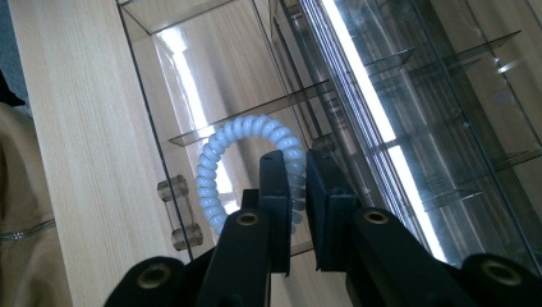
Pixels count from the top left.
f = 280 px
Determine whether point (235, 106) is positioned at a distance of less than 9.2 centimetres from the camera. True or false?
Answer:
false
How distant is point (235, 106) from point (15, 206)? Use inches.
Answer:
Just about 9.0 inches.
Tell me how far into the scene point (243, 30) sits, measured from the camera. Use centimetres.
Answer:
Somewhere near 23.7 centimetres.
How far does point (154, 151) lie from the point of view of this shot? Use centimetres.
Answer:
Roughly 22.8 centimetres.
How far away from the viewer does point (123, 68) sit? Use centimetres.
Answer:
It's about 23.9 centimetres away.
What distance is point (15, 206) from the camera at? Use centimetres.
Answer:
Its depth is about 25.7 centimetres.
